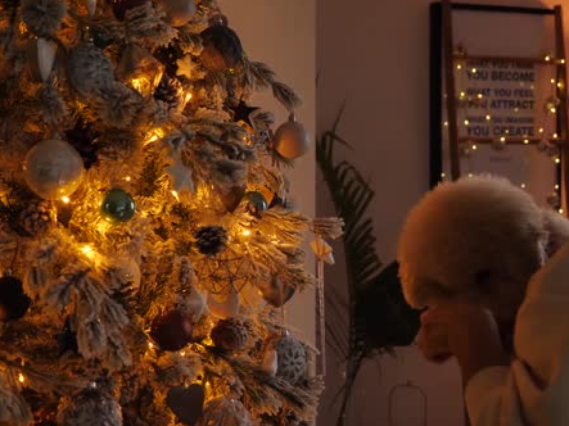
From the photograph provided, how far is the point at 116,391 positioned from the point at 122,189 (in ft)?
0.98

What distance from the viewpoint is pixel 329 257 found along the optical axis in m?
1.87

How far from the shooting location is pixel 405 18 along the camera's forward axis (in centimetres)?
372

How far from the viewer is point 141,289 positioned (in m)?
1.54

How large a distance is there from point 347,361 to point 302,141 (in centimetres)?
178

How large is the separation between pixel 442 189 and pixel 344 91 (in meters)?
2.61

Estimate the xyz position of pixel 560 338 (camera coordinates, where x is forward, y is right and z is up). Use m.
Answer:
(0.78, 0.22, -0.10)

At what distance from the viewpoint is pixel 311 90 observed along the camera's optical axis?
8.73 feet

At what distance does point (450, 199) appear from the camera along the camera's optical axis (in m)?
1.08

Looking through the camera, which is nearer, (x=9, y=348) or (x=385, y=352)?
(x=9, y=348)

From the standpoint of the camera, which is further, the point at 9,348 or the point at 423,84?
the point at 423,84

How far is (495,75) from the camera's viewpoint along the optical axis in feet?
12.4

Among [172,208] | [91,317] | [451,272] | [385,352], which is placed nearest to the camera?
[451,272]

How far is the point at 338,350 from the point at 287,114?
1256 millimetres

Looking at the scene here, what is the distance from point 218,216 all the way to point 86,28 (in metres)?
0.36

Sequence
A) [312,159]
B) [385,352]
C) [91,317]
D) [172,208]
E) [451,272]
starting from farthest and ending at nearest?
[385,352], [312,159], [172,208], [91,317], [451,272]

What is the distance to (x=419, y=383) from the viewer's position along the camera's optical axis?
3702 mm

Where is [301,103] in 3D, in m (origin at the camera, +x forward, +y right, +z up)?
(1.79, 0.03, 0.20)

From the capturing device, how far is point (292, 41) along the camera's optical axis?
2.60 metres

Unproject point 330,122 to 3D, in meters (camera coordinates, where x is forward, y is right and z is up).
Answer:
(3.65, 0.17, 0.33)

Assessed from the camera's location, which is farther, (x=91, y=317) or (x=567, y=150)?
(x=567, y=150)

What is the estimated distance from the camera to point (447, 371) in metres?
3.75

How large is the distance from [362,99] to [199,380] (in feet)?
7.29
